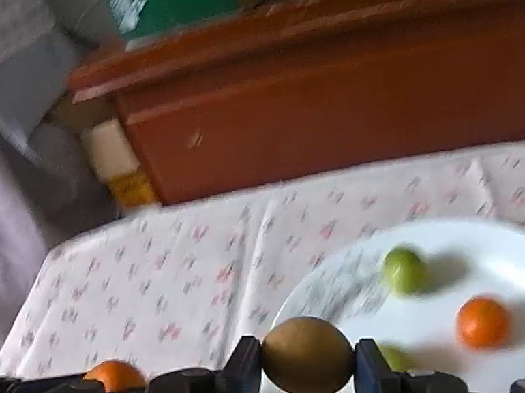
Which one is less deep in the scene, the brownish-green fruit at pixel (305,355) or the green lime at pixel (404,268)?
the brownish-green fruit

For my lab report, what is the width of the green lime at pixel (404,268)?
29 millimeters

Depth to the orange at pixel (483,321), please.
267 millimeters

